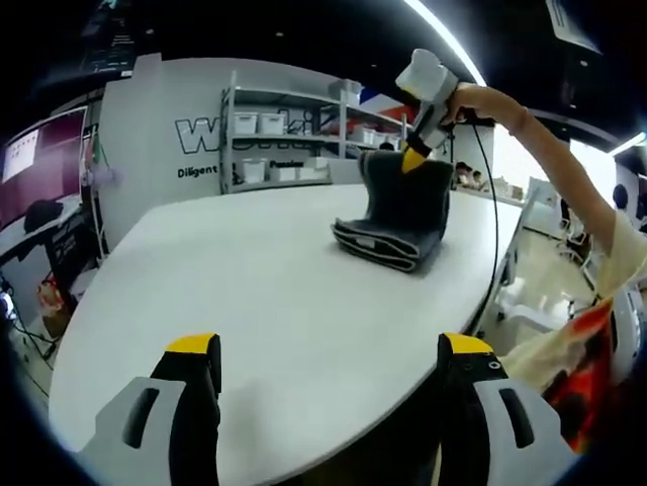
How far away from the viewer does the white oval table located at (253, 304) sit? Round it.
0.21 metres
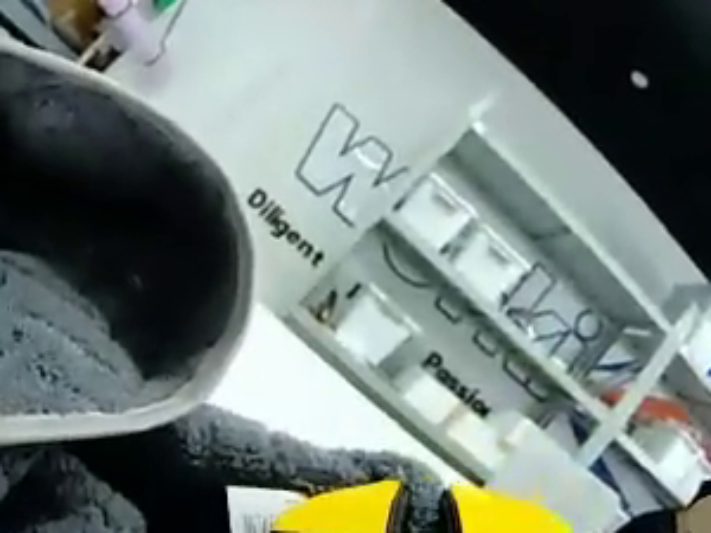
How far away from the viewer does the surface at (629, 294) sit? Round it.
2.18 metres
